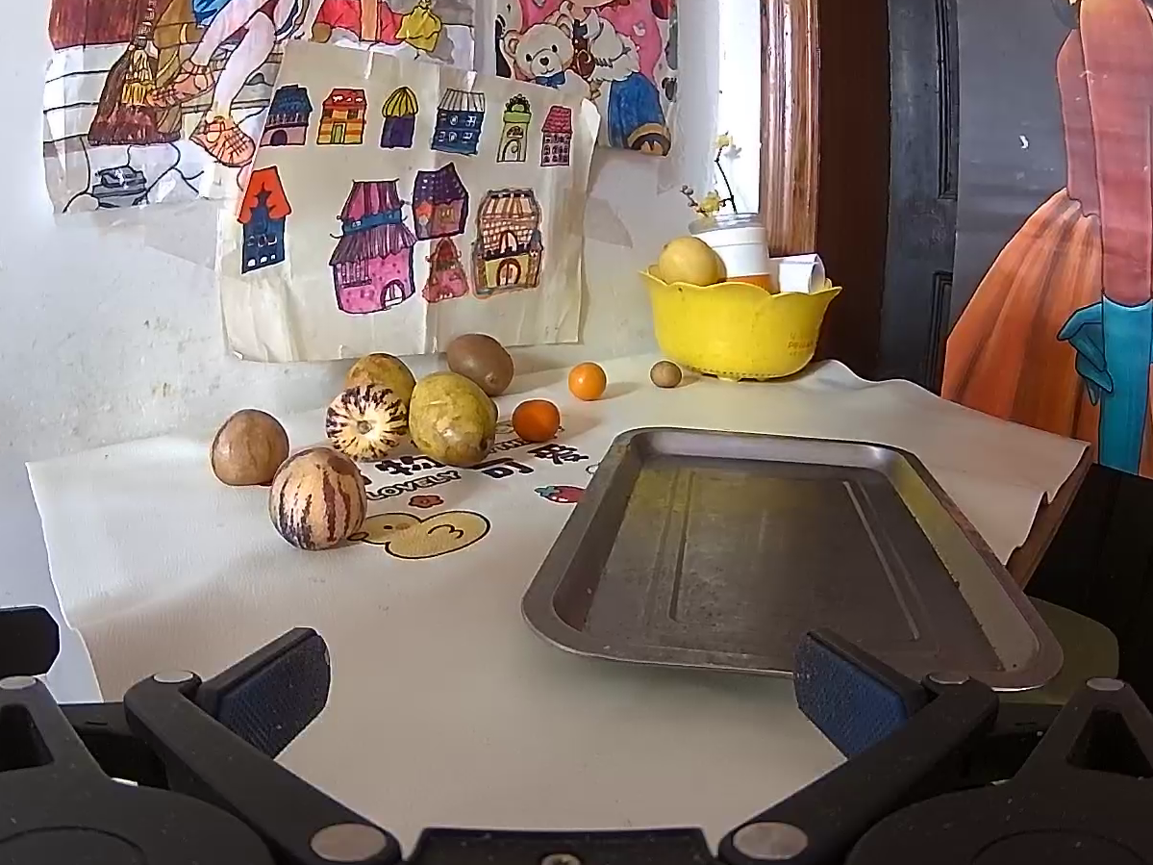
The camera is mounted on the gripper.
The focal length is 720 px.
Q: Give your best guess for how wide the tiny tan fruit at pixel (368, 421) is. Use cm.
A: 5.3
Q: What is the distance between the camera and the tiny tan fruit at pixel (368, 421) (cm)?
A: 44.0
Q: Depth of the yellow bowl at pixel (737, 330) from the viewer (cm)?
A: 66.4
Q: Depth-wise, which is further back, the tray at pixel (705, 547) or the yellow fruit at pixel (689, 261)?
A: yellow fruit
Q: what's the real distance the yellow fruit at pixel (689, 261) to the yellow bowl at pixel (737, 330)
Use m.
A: 0.080
